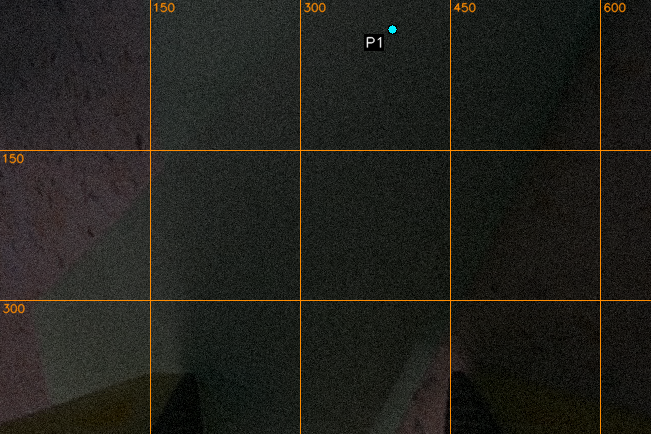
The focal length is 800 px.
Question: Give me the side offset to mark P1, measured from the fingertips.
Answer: right 0.7 centimeters

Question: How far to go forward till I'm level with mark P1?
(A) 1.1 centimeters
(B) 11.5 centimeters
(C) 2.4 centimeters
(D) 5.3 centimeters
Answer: A

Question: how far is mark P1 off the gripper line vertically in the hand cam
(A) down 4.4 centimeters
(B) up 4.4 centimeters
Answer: B

